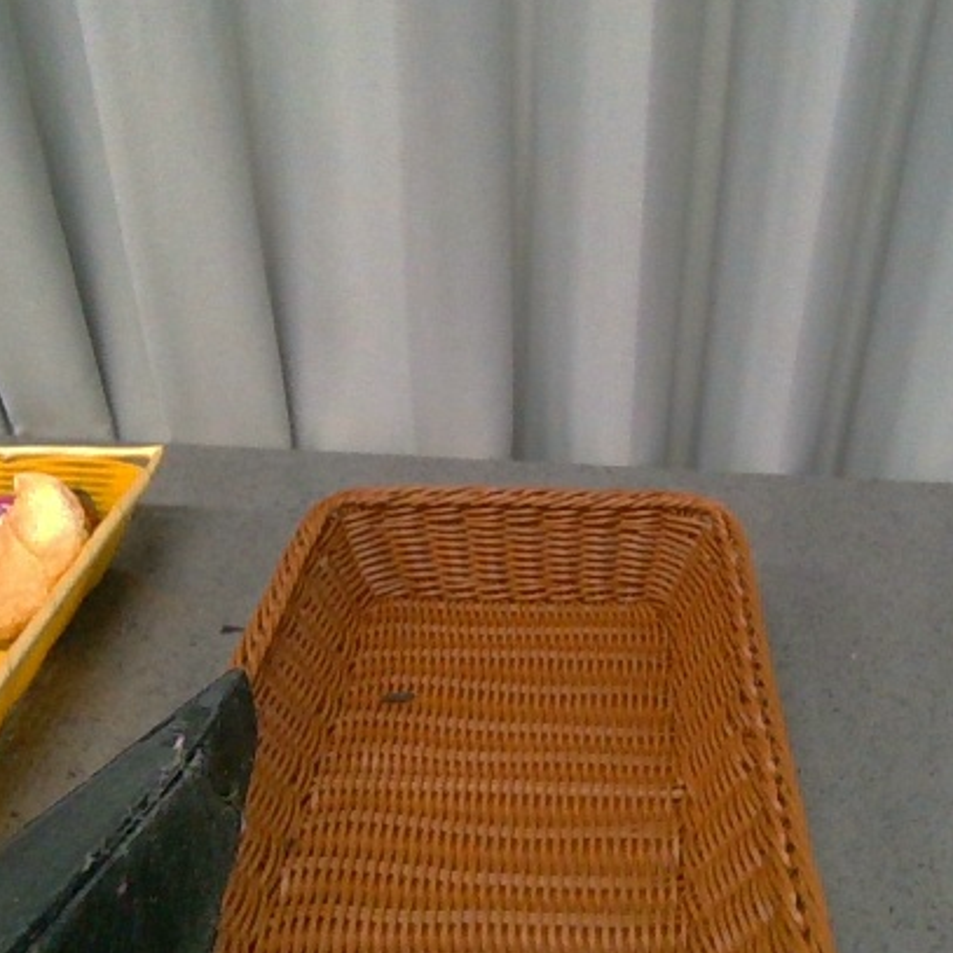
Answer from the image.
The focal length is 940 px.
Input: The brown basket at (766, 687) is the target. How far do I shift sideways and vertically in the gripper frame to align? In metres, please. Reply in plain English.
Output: The sideways and vertical offset from the gripper's axis to the brown basket at (766, 687) is 0.088 metres to the right and 0.210 metres down.
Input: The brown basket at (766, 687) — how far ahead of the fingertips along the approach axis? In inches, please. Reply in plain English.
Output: Along the tool axis, the brown basket at (766, 687) sits beyond the tool tip by 9.1 inches.
